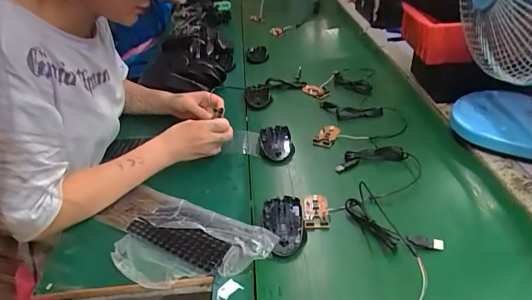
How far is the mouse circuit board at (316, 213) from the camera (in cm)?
58.0
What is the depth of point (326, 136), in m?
0.74
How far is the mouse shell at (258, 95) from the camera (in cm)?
90.2
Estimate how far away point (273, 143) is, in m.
0.74
